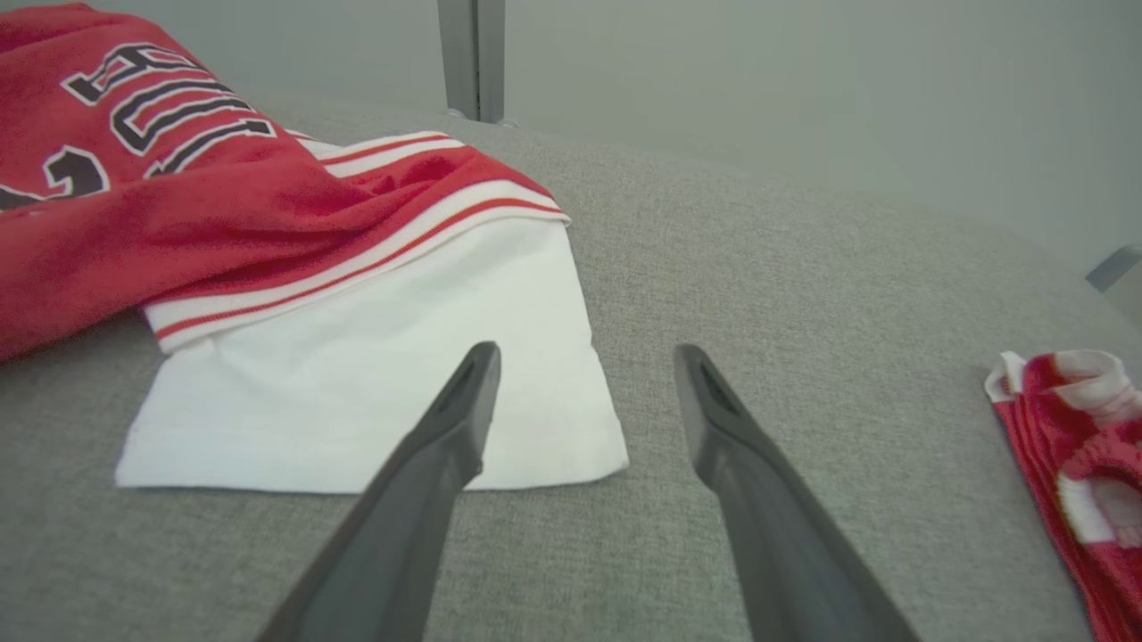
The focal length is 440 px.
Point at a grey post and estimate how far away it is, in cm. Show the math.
Position in the image: (471, 57)
Opposite edges: (442, 61), (504, 61)
Size in the image = 504 - 442 = 62 px
Real size ≈ 7.7 cm
Depth = focal length * real size / size in the image = 440 * 7.7 / 62 = 54.6 cm
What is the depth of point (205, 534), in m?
0.11
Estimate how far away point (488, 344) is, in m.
0.11
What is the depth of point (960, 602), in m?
0.12
